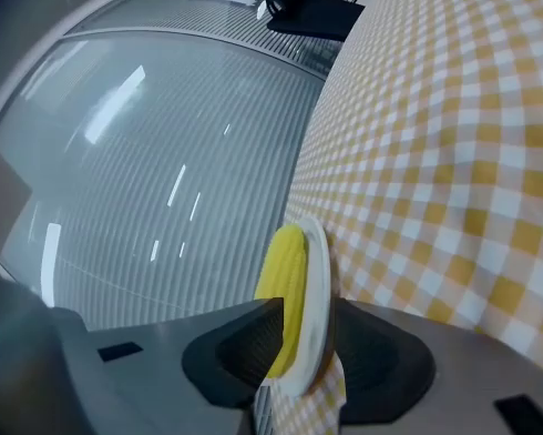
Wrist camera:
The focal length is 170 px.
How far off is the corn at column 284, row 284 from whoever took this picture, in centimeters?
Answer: 15.2 centimeters.
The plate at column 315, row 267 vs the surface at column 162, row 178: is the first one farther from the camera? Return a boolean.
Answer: False
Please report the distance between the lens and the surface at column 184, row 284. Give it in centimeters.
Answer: 37.9 centimeters.
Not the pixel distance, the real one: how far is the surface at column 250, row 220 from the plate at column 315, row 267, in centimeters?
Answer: 30.3 centimeters.
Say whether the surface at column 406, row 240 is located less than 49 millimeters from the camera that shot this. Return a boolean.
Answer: False
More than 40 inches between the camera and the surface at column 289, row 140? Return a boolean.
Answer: False
